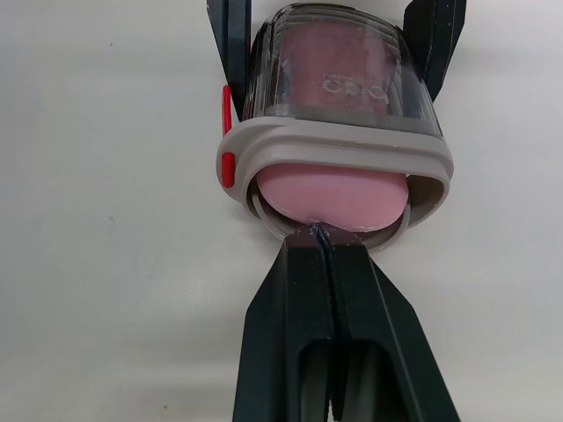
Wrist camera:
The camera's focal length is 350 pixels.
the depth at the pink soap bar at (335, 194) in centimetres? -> 10.1
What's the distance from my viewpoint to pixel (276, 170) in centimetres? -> 10.2
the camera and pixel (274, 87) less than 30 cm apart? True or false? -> true
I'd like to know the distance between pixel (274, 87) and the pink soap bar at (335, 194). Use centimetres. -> 4.0
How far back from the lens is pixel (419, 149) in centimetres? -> 10.0
